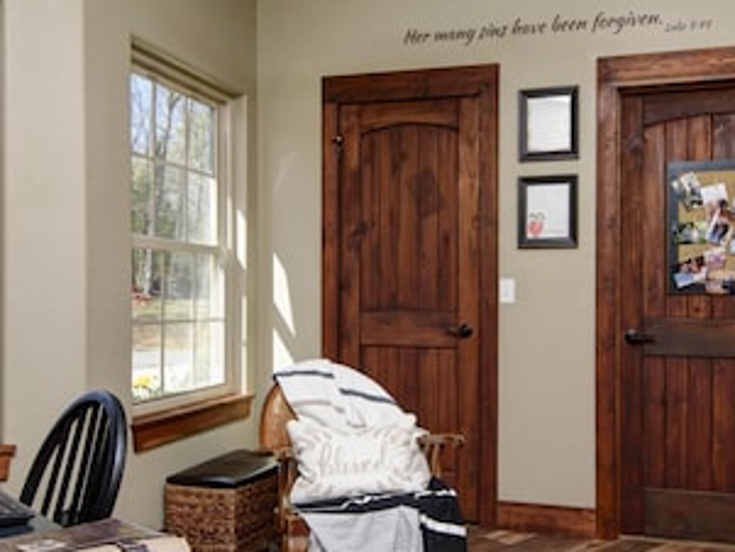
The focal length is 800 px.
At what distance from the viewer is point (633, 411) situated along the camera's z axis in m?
3.61

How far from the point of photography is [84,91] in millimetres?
2987

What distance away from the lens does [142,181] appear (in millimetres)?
3521

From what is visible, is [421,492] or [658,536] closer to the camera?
[421,492]

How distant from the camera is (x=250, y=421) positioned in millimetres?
4108

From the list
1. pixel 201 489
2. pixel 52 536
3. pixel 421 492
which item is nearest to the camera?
pixel 52 536

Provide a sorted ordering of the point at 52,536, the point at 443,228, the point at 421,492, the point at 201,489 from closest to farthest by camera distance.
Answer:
the point at 52,536
the point at 421,492
the point at 201,489
the point at 443,228

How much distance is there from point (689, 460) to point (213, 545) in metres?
2.12

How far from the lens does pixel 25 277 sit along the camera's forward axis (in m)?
2.89

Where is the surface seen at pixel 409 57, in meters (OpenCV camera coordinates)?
(0.21, -1.07, 3.96)

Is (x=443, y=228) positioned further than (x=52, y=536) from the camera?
Yes

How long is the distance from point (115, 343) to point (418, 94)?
1.83 m

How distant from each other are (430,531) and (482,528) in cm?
132

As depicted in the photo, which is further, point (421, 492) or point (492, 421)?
point (492, 421)

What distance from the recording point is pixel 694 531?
3.51 m

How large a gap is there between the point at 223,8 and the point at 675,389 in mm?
2776

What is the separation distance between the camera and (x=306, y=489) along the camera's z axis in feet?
8.73

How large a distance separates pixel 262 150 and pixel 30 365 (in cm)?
174

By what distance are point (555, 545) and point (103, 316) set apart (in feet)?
6.96

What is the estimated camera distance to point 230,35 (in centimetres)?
399

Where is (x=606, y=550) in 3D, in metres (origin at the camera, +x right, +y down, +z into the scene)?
(1.05, 1.20, 3.39)

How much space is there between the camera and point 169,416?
3.44m

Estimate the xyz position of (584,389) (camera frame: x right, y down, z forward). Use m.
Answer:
(1.01, 0.53, 3.62)
